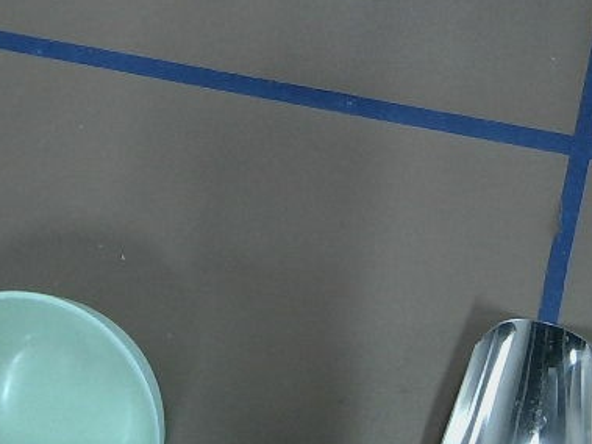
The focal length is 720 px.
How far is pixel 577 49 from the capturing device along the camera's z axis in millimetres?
353

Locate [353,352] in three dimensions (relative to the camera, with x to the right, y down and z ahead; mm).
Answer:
(30, 67, 373)

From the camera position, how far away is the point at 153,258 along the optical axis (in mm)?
387

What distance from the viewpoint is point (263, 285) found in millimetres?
379

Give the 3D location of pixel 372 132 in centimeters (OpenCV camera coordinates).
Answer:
(3.9, -4.6, 36.8)

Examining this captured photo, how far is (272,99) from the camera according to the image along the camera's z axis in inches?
14.76

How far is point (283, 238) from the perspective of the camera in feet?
1.236

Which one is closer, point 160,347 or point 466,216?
point 466,216

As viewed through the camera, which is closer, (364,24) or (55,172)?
(364,24)

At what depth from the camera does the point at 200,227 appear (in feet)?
1.255

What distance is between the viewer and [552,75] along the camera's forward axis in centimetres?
35.5

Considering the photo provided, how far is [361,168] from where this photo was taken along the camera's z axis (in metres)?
0.370

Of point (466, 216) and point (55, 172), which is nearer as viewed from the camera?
point (466, 216)

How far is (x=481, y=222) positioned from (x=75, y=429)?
0.238 meters

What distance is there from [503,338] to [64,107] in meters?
0.257

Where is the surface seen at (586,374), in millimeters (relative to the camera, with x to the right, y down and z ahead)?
(139, 73, 345)

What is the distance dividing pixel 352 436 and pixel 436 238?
11.0 centimetres

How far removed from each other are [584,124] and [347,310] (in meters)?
0.152

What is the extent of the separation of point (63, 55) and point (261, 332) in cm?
18.2

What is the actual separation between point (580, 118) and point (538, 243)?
0.217ft

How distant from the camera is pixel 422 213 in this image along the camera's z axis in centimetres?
36.6
